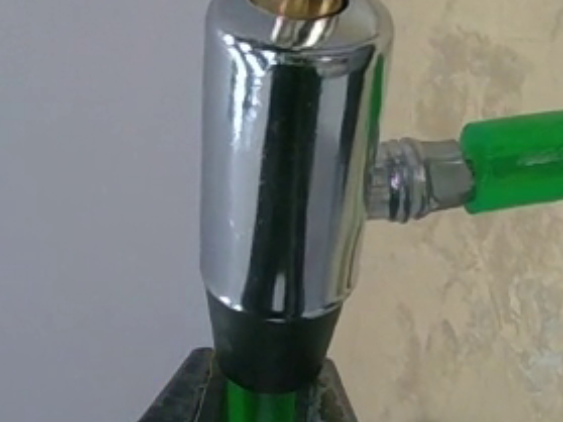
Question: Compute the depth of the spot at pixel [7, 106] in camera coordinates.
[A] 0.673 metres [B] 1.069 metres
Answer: A

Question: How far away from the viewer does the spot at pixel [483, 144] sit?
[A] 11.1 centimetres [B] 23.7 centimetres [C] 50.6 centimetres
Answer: A

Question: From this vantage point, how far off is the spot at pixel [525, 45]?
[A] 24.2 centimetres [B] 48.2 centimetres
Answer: B

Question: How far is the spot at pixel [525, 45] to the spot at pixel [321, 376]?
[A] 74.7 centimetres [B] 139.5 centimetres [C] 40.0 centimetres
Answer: C

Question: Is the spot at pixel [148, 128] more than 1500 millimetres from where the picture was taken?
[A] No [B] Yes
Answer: A

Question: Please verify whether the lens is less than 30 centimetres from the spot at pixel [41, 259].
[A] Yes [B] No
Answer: B

